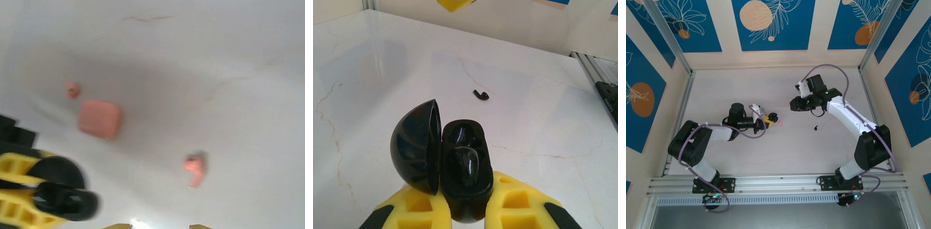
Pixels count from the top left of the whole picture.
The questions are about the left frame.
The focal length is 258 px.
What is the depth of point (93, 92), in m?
0.341
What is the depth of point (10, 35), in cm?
45.0
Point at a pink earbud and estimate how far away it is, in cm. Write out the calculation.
Location: (195, 168)
Opposite edges: (193, 156), (195, 187)
Span in the image = √((195 - 193)² + (187 - 156)²) = 31 px
True span ≈ 3.2 cm
Distance = focal length × true span / span in the image = 258 × 3.2 / 31 = 26.6 cm
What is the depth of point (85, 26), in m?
0.357
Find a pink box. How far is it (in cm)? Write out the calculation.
Location: (100, 119)
Opposite edges: (96, 137), (103, 101)
Span in the image = √((103 - 96)² + (137 - 101)²) = 37 px
True span ≈ 4.4 cm
Distance = focal length × true span / span in the image = 258 × 4.4 / 37 = 30.7 cm
